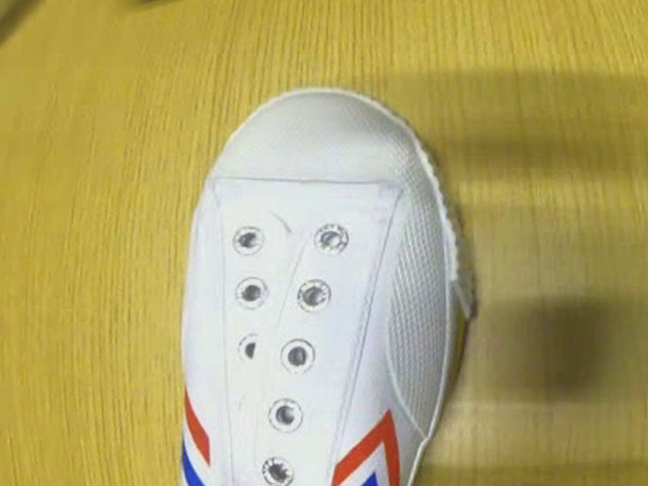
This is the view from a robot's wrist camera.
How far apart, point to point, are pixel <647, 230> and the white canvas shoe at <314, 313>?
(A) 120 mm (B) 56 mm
(A) 120 mm
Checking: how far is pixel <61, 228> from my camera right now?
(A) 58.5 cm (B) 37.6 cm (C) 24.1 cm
(C) 24.1 cm
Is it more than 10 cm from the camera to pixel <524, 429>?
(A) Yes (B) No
(A) Yes
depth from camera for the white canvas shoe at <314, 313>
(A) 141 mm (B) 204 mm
(A) 141 mm
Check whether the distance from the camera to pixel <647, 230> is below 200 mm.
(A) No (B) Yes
(B) Yes
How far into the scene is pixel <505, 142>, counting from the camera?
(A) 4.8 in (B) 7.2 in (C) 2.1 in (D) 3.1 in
(B) 7.2 in
